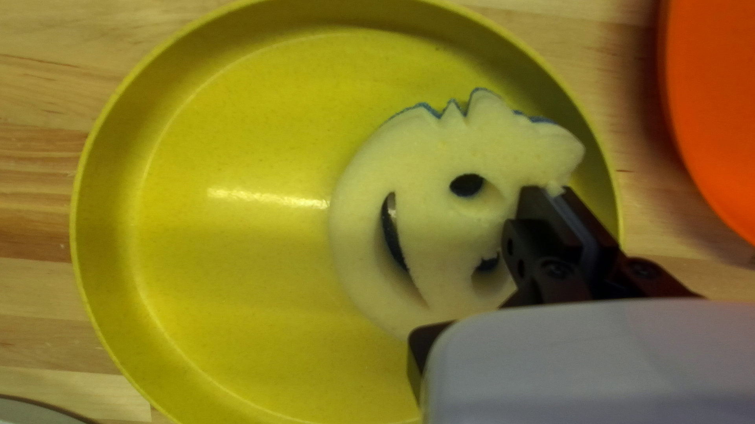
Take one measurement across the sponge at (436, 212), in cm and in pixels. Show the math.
Physical size ≈ 10.4 cm
Edge pixels: (378, 324), (498, 96)
Size in the image = √((498 − 378)² + (324 − 96)²) = 258 px
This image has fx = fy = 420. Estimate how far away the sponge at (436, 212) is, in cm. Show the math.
Depth = focal length × physical size / size in the image = 420 × 10.4 / 258 = 16.9 cm
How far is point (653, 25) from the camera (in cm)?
17.9
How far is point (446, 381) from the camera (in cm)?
6.9
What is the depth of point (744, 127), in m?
0.192
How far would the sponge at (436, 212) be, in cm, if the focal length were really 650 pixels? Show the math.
Depth = focal length × physical size / size in the image = 650 × 10.4 / 258 = 26.2 cm
